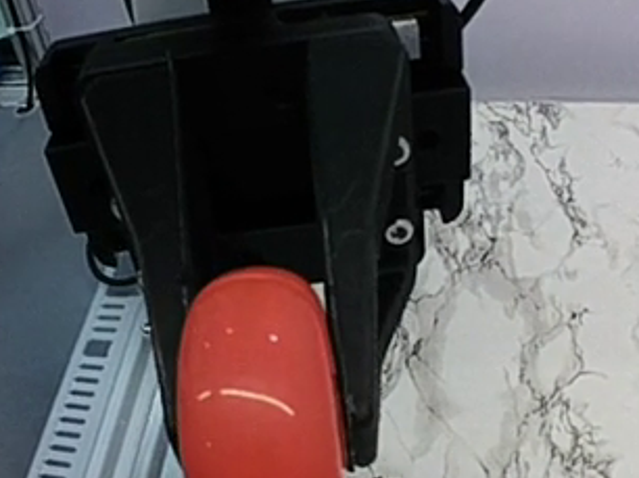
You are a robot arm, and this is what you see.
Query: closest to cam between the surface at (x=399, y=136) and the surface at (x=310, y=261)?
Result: The surface at (x=399, y=136).
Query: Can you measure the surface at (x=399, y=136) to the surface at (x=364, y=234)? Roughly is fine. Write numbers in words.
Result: Three centimetres.
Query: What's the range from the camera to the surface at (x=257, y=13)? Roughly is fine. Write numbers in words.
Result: Sixteen centimetres.
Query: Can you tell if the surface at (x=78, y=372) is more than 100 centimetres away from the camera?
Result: No.
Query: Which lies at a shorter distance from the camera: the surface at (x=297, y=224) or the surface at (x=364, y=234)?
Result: The surface at (x=364, y=234).
